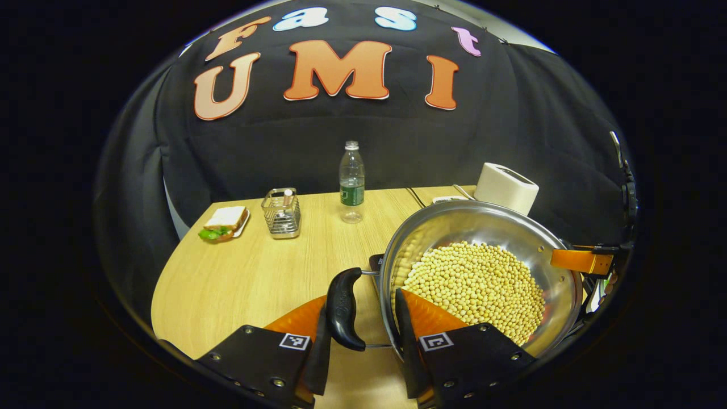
measured depth of the spot at pixel <473, 239>:
24.5 cm
the spot at pixel <293, 283> depth from viewpoint:
30.3 cm
the sandwich located at <225, 222> depth:
37.8 cm
viewer distance to the spot at pixel <415, 273>:
20.7 cm
depth to the wooden bench located at <238, 284>:
27.6 cm
the spot at pixel <271, 157> vs the spot at pixel <321, 85> closest:
the spot at pixel <321, 85>
